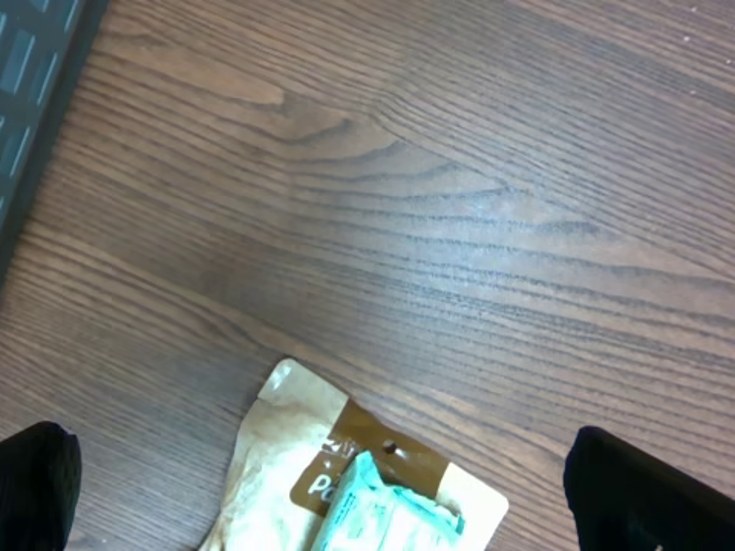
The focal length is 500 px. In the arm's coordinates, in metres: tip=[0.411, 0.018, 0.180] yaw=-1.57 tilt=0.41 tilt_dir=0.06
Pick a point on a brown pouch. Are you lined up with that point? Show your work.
Brown pouch: pixel (294, 469)
Going straight down, the gripper lands at: (319, 322)
Error right in the picture ≈ -0.012 m
Error up in the picture ≈ -0.075 m
Picture right, in the arm's axes = (cos(yaw), sin(yaw)) = (cos(-1.57), sin(-1.57)) = (0.001, -1.000)
Picture up, in the arm's axes = (-sin(yaw), cos(yaw)) = (1.000, 0.001)
Move = error right × picture right + error up × picture up = -0.012 × (0.001, -1.000) + (-0.075) × (1.000, 0.001) = (-0.075, 0.012) m
Target = tip + move = (0.411, 0.018) + (-0.075, 0.012) = (0.336, 0.030) m
Length of the move = √((-0.075)² + 0.012²) = 0.076 m
Lined up (within 0.02 m)? 0.076 ≥ 0.02, so no
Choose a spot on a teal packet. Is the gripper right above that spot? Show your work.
Teal packet: pixel (392, 518)
Going straight down, the gripper lands at: (319, 322)
Error right in the picture ≈ 0.038 m
Error up in the picture ≈ -0.094 m
Picture right, in the arm's axes = (cos(yaw), sin(yaw)) = (cos(-1.57), sin(-1.57)) = (0.001, -1.000)
Picture up, in the arm's axes = (-sin(yaw), cos(yaw)) = (1.000, 0.001)
Move = error right × picture right + error up × picture up = 0.038 × (0.001, -1.000) + (-0.094) × (1.000, 0.001) = (-0.094, -0.038) m
Target = tip + move = (0.411, 0.018) + (-0.094, -0.038) = (0.317, -0.020) m
Length of the move = √((-0.094)² + (-0.038)²) = 0.101 m
Lined up (within 0.02 m)? 0.101 ≥ 0.02, so no
